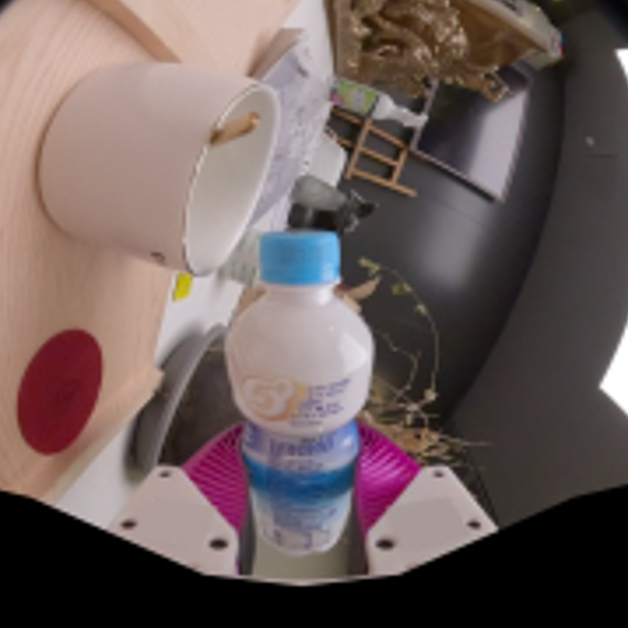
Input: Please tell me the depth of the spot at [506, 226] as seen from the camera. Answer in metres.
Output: approx. 2.18 m
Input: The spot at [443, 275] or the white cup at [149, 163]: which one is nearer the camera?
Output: the white cup at [149, 163]
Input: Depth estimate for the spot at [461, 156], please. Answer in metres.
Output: approx. 1.96 m
